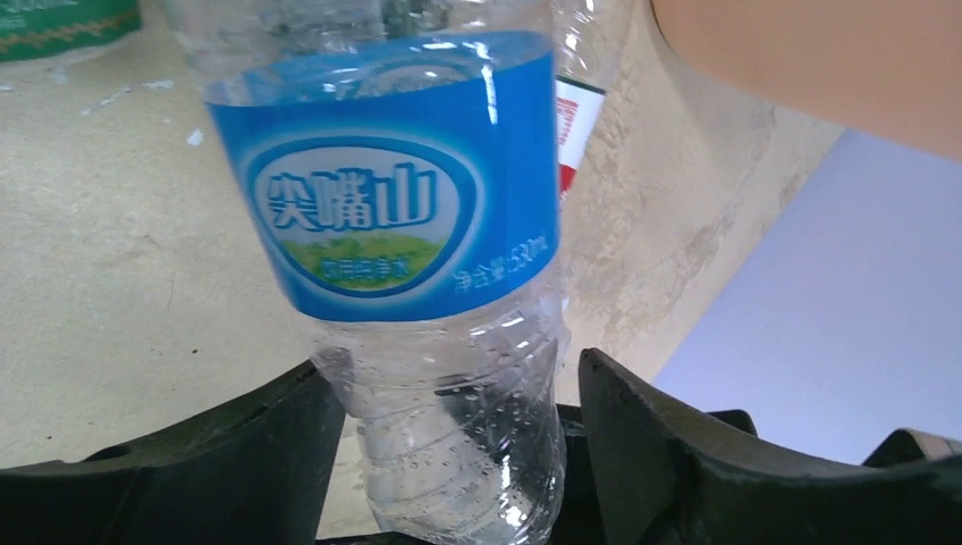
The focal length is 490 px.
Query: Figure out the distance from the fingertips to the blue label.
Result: approximately 3.2 inches
